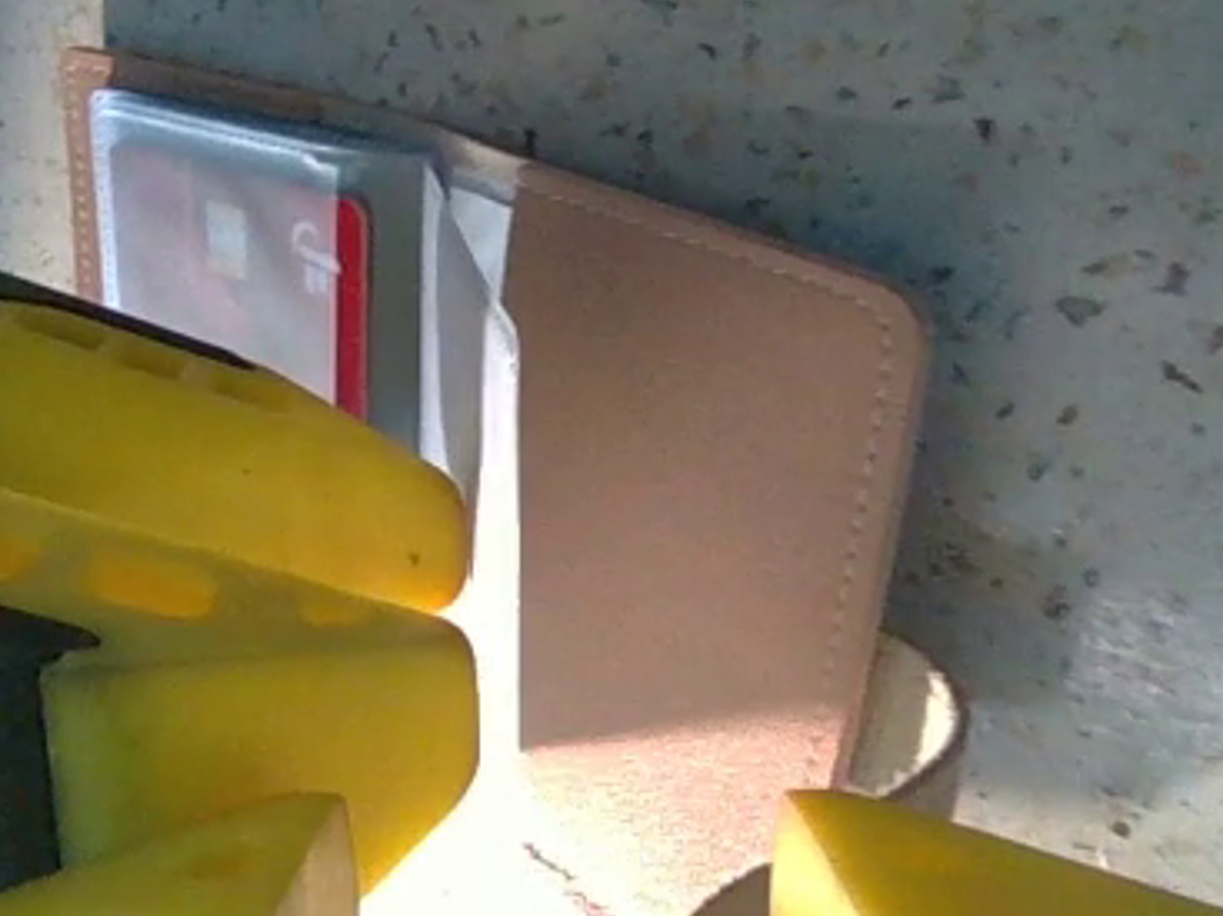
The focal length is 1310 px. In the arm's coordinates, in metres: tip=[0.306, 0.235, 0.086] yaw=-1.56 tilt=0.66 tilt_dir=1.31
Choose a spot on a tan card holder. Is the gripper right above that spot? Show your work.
Tan card holder: at (721, 384)
Where the gripper would land: (945, 515)
Offset right in the image ≈ -0.024 m
Offset up in the image ≈ 0.014 m
Image right, in the arm's axes = (cos(yaw), sin(yaw)) = (cos(-1.56), sin(-1.56)) = (0.011, -1.000)
Image up, in the arm's axes = (-sin(yaw), cos(yaw)) = (1.000, 0.011)
Move = offset right × image right + offset up × image up = -0.024 × (0.011, -1.000) + 0.014 × (1.000, 0.011) = (0.014, 0.024) m
Target = tip + move = (0.306, 0.235) + (0.014, 0.024) = (0.320, 0.259) m
Length of the move = √(0.014² + 0.024²) = 0.028 m
Lined up (within 0.02 m)? 0.028 ≥ 0.02, so no
